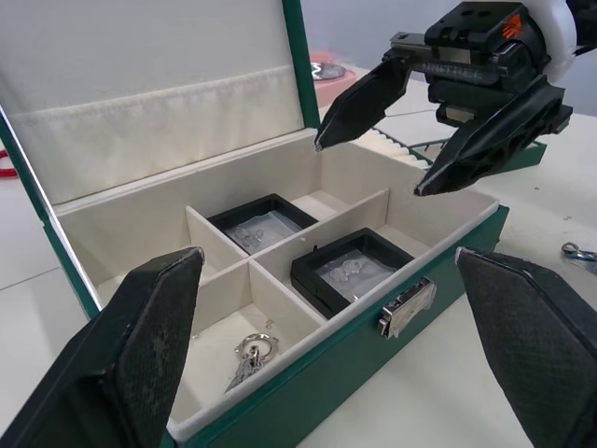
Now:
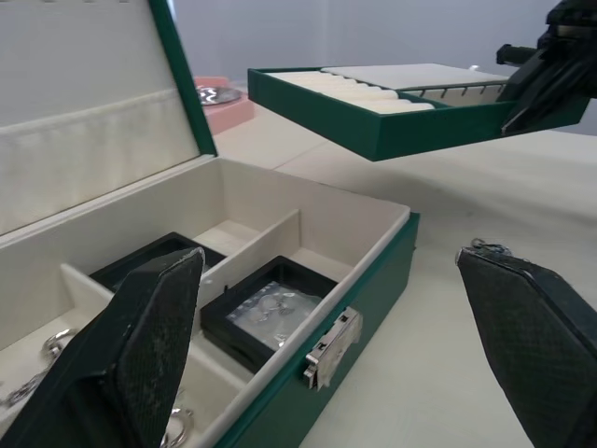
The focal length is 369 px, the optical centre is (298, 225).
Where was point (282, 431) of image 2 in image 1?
[352, 365]
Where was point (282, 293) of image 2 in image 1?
[363, 260]
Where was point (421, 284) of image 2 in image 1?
hidden
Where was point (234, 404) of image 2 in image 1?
[322, 329]
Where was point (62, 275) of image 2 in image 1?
[186, 215]
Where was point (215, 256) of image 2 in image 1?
[308, 219]
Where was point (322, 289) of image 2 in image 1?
[399, 263]
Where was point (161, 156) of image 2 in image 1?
[272, 125]
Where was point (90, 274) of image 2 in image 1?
[208, 218]
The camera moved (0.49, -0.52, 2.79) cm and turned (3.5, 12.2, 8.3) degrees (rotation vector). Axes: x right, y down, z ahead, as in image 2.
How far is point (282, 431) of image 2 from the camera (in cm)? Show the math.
Same point in image 1: (352, 365)
Lens distortion: small
Corrected for the turn = (352, 365) rotated by (-3.5, -12.2, -8.3) degrees = (295, 385)
Shift in y = 385 - 431 = -46 px
Pixels from centre = 385 - 225 = 160 px
Depth = (focal length * move down - pixels from centre * move ahead) / shift = (369 * (-0.52) - 160 * 2.79) / (-46) = (-191.88 - 446.4) / (-46) = -638.28 / (-46) = 13.9 cm
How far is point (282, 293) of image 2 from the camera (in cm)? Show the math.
Same point in image 1: (363, 260)
Lens distortion: small
Corrected for the turn = (363, 260) rotated by (-3.5, -12.2, -8.3) degrees = (290, 278)
Shift in y = 278 - 293 = -15 px
Pixels from centre = 278 - 225 = 53 px
Depth = (focal length * move down - pixels from centre * move ahead) / shift = (369 * (-0.52) - 53 * 2.79) / (-15) = (-191.88 - 147.87) / (-15) = -339.75 / (-15) = 22.6 cm
